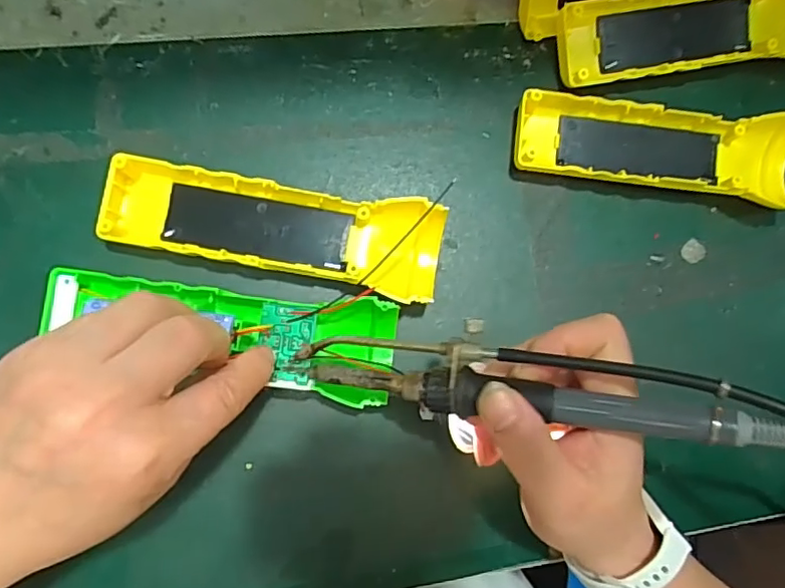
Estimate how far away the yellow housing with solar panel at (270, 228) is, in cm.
29.0
